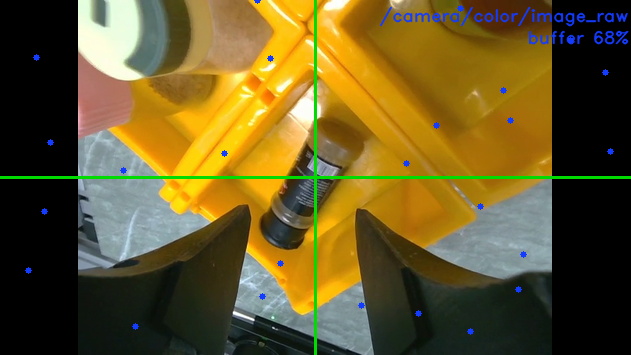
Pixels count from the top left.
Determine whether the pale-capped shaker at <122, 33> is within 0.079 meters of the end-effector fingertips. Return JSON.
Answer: {"value": false}
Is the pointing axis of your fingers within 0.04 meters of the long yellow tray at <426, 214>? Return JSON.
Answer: {"value": false}
